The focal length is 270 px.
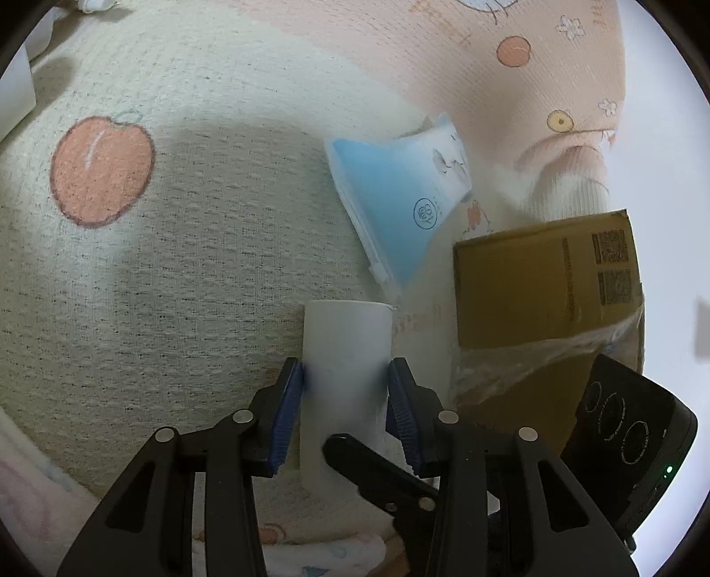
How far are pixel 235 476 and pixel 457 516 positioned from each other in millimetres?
56

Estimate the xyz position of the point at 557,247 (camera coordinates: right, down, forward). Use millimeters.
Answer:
(179, -41, 187)

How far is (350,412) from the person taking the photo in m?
0.114

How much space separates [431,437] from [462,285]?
21.8cm

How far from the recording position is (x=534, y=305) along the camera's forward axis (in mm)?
203

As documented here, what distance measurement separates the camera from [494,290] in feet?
0.777

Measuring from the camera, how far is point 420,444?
0.233 feet

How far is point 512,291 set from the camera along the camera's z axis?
0.222 meters

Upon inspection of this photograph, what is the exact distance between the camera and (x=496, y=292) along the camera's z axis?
0.235m

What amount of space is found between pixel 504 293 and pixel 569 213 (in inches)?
14.37

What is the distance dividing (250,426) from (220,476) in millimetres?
23

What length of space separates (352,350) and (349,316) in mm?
15

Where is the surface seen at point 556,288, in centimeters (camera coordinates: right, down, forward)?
(17.5, -0.4, 18.7)

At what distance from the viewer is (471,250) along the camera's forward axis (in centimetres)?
25.8

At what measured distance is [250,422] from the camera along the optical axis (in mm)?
77

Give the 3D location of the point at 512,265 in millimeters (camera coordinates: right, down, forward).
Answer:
(149, -26, 223)

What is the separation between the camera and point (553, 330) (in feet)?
0.607

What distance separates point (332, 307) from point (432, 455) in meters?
0.073
